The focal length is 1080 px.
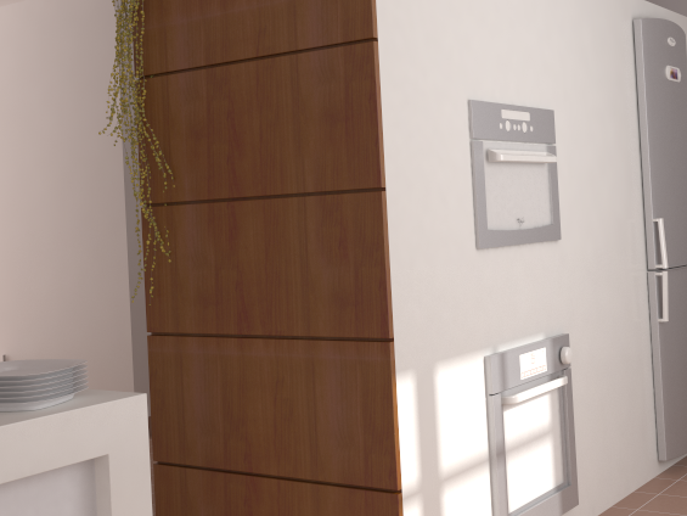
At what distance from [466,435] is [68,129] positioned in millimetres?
3662

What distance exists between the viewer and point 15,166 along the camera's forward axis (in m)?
6.35

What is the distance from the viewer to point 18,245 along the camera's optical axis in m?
6.36

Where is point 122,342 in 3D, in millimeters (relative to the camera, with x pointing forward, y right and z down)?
(5907, -1208, 459)

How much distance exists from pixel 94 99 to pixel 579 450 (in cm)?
341

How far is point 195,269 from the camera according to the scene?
325 centimetres

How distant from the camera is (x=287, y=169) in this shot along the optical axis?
303cm

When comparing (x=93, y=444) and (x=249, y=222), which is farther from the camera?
(x=249, y=222)

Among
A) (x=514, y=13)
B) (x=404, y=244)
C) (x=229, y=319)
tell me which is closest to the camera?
(x=404, y=244)

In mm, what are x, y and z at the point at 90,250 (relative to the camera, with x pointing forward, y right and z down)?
(6012, -1413, -45)

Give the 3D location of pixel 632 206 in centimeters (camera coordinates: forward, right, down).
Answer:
(441, 118, -21)

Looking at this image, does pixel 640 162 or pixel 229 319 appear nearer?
pixel 229 319

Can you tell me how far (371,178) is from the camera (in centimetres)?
287

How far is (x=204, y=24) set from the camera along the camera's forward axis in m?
3.18

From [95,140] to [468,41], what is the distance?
319 centimetres

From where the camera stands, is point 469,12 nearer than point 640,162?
Yes

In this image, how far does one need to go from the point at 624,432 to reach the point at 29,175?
147 inches

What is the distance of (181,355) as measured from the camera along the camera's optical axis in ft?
10.8

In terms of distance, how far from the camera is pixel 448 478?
3.11 meters

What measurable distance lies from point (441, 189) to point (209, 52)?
2.62 ft

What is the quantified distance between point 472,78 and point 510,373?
922 millimetres

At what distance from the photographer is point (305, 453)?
305cm

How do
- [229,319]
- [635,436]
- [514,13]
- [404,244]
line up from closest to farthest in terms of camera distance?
1. [404,244]
2. [229,319]
3. [514,13]
4. [635,436]
